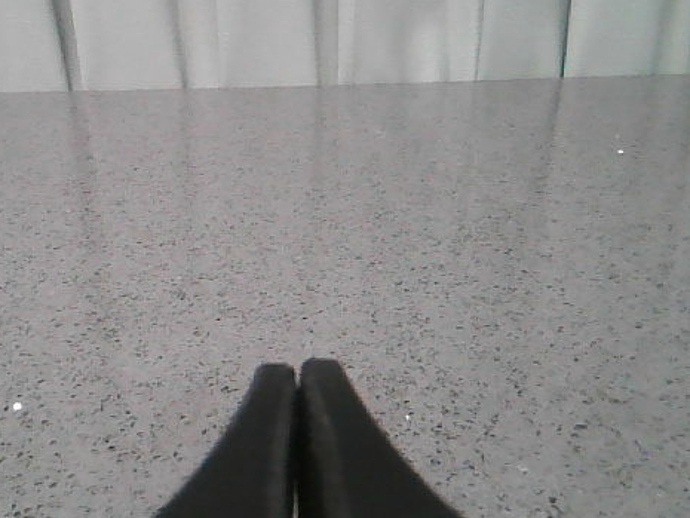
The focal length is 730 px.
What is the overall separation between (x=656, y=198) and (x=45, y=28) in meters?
0.556

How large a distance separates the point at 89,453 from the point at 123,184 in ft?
0.885

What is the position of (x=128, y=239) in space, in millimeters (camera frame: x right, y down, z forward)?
(-125, -11, 418)

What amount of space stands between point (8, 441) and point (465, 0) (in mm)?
615

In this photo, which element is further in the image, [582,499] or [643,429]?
[643,429]

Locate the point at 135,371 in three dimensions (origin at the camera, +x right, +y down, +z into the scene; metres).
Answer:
(-0.087, 0.047, 0.304)

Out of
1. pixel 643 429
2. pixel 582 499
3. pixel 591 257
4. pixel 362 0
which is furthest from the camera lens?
pixel 362 0

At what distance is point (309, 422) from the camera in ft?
0.308

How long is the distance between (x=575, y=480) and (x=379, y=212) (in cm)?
22.9

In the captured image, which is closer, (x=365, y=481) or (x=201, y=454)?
(x=365, y=481)

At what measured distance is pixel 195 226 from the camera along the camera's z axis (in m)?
0.434

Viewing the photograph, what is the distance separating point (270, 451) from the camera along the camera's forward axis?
8.4 cm

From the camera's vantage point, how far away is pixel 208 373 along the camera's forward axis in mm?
304

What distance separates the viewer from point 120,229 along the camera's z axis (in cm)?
43.1

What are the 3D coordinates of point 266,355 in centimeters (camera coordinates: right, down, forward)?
(-3.4, 4.1, 31.6)

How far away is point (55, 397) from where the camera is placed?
28.9cm

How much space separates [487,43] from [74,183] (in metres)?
0.443

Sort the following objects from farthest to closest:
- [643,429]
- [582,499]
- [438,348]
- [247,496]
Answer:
[438,348] → [643,429] → [582,499] → [247,496]

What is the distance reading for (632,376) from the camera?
309mm

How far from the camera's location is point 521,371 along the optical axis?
31.0cm

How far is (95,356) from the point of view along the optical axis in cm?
31.3

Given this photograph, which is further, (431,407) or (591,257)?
(591,257)

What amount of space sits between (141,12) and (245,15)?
0.100 metres
